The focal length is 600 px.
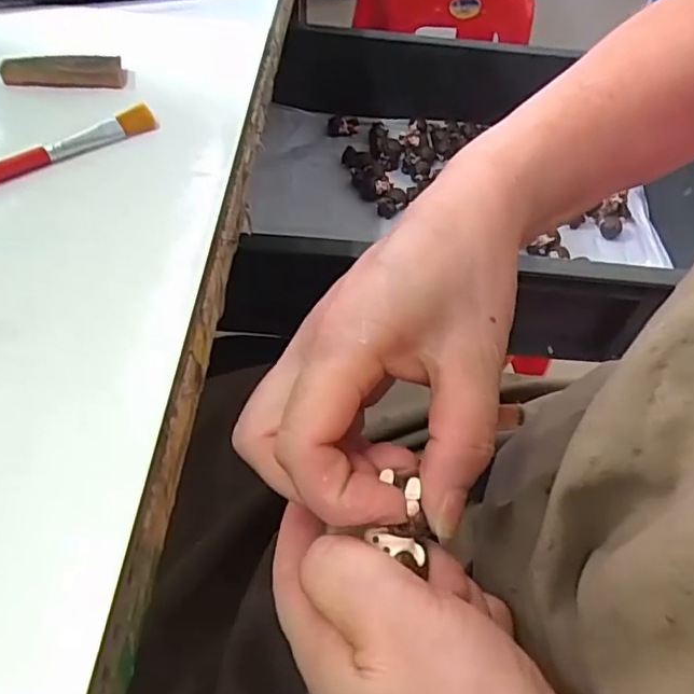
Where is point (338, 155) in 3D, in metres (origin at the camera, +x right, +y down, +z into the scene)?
(-0.010, -0.239, 0.745)

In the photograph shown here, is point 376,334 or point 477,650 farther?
point 376,334

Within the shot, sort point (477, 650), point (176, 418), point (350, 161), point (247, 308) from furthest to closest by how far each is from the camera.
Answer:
1. point (350, 161)
2. point (247, 308)
3. point (176, 418)
4. point (477, 650)

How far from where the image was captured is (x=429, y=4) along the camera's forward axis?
1082mm

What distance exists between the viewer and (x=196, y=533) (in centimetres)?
38.8

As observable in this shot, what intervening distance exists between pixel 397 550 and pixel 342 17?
206.9 centimetres

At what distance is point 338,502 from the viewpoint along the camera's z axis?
181 mm

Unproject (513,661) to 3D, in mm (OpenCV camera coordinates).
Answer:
(42, 79, 154)

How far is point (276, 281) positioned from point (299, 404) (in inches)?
13.14

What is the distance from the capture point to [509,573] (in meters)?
0.22

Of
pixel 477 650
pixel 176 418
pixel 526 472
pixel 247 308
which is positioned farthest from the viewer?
pixel 247 308

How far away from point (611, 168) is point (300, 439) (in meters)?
0.18

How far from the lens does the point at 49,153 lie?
0.23 metres

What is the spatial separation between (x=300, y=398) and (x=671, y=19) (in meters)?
0.23

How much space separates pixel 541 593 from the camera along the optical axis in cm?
18.1

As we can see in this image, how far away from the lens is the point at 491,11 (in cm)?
110.0

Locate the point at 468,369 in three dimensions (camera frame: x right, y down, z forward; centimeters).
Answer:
(3.9, 0.7, 19.2)

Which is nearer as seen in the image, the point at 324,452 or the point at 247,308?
the point at 324,452

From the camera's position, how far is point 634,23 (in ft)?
0.86

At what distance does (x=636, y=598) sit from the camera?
151mm

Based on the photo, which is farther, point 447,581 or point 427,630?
point 447,581

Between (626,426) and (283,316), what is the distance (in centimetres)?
39.8

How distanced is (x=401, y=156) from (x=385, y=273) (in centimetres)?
57.6
